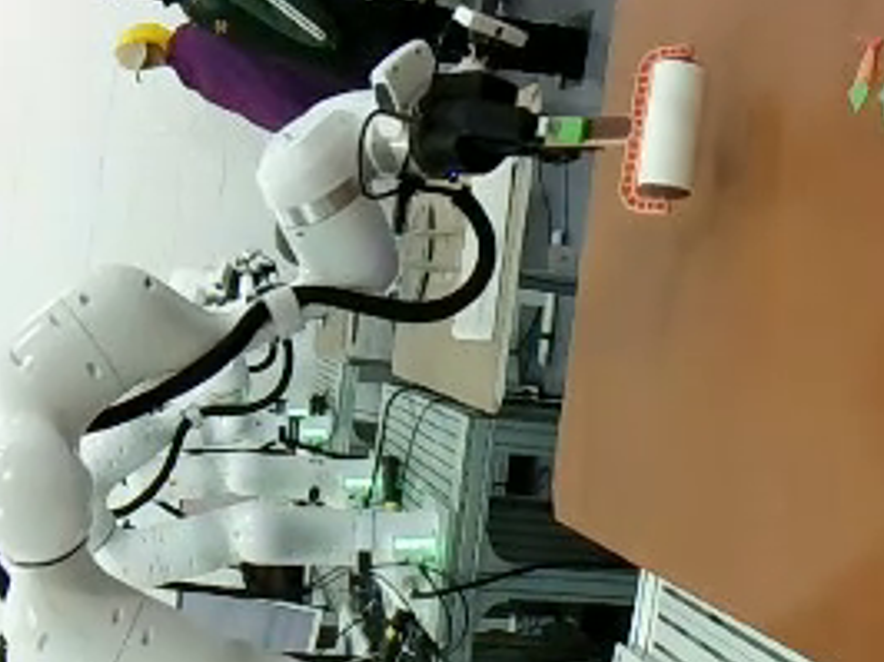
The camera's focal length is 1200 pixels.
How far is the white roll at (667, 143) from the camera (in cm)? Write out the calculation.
Actual span ~ 11.1 cm
Endpoints: (662, 198), (677, 62)
Span in pixels = sqrt((677 - 662)**2 + (198 - 62)**2) = 137 px
Depth = focal length * actual span / span in pixels = 1200 * 11.1 / 137 = 97.2 cm
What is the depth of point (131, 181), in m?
4.220
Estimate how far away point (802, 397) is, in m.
0.858
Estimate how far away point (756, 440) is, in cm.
92.3
